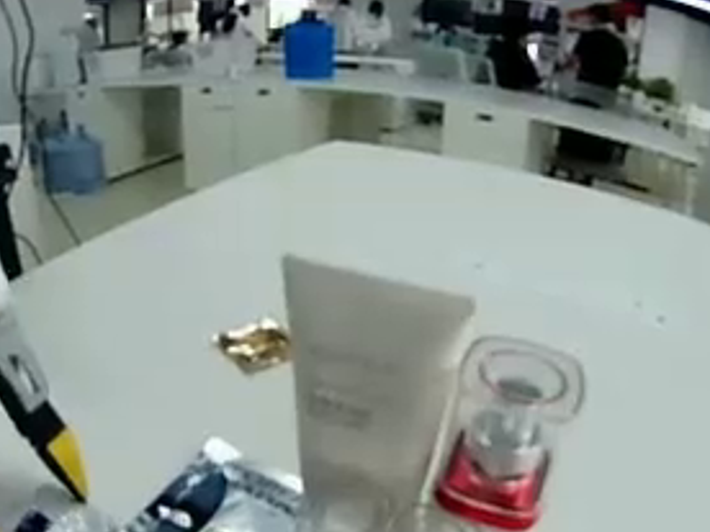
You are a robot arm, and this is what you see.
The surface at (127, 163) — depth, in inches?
Around 139.9 inches.

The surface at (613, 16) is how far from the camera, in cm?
It's about 443.7 centimeters away.

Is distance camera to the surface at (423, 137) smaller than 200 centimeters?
No

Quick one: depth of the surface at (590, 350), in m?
Close to 0.469 meters.

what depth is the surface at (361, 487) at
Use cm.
The camera is 16.7 centimeters from the surface at (361, 487).

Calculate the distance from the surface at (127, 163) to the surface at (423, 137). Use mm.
Roughly 2116 millimeters in a straight line.

